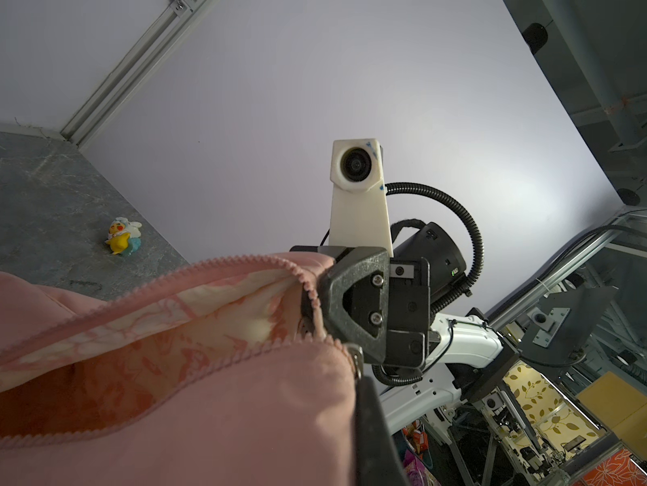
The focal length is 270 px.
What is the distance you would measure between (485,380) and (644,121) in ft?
8.163

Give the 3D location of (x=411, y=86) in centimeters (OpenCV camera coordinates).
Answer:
(20.9, -34.4, 62.0)

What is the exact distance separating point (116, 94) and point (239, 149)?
0.904 ft

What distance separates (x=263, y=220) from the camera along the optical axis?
0.701 metres

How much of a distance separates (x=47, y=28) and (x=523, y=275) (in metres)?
1.098

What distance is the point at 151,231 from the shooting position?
25.30 inches

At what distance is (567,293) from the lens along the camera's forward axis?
2.222 feet

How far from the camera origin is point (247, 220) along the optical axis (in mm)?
702

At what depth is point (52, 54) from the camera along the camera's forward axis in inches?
20.21

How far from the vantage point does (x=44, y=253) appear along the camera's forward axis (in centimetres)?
43.3

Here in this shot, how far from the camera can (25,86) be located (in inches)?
20.82

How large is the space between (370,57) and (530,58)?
1.238 feet

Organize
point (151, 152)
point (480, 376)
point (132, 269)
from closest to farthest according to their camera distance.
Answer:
point (480, 376) < point (132, 269) < point (151, 152)

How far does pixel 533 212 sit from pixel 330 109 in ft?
1.891

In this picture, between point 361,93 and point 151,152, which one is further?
point 151,152

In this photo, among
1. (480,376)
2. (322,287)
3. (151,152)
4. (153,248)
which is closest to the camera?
(322,287)

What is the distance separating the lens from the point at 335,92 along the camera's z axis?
2.073 feet

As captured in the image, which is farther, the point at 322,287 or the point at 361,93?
the point at 361,93

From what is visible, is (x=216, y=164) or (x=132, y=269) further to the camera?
(x=216, y=164)

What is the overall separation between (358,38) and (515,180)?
0.501 m

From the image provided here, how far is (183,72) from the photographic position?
638 mm

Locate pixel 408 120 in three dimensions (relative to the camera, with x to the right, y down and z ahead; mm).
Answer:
(206, -276, 638)

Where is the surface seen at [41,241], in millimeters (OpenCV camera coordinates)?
(-413, -2, 440)
